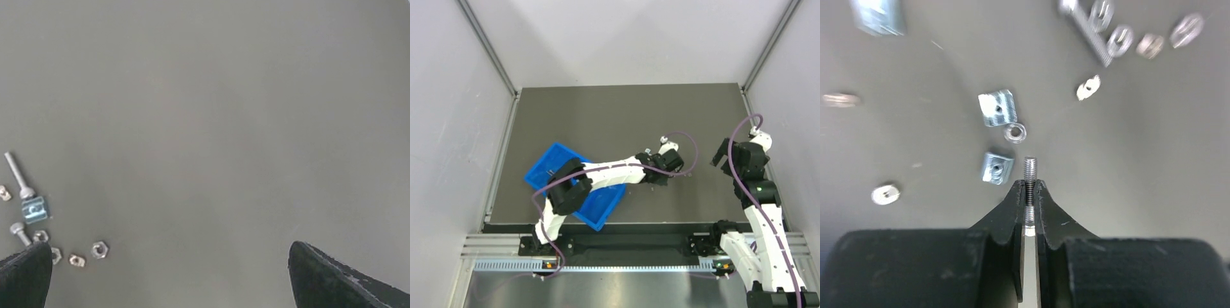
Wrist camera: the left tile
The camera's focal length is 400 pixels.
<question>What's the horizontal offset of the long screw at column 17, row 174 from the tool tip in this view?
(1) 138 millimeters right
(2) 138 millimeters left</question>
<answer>2</answer>
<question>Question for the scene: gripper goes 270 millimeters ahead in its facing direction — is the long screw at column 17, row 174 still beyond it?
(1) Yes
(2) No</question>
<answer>2</answer>
